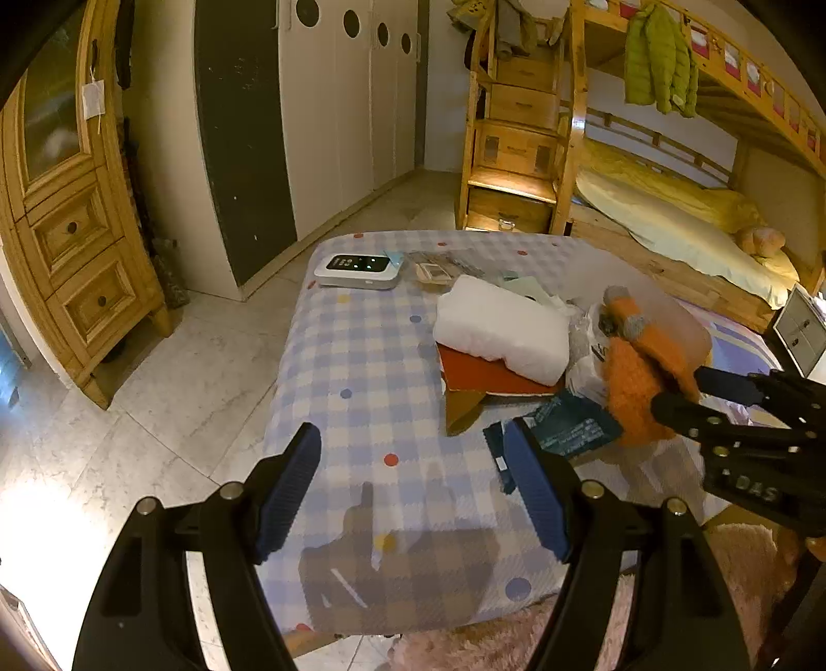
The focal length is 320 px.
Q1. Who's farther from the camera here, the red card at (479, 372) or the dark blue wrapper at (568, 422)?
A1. The red card.

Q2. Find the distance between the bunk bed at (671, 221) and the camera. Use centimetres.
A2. 99.1 cm.

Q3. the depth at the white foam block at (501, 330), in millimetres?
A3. 219 mm.

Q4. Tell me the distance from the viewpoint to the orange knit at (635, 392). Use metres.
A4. 0.161 m.

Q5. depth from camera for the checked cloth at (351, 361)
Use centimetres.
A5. 26.4 cm.

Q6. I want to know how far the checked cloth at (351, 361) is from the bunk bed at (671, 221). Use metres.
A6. 1.543 m.

